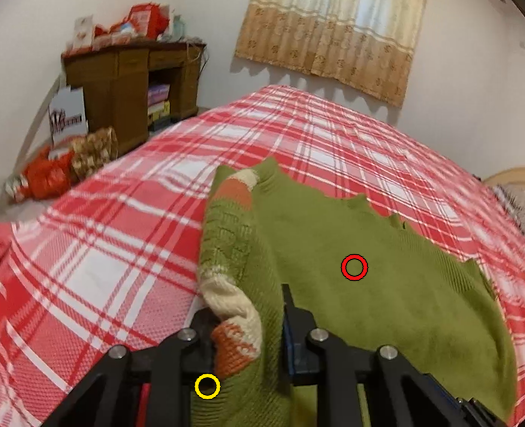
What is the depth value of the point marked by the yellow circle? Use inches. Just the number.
2.5

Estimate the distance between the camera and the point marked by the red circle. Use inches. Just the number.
7.0

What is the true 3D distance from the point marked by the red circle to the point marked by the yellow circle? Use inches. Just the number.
5.9

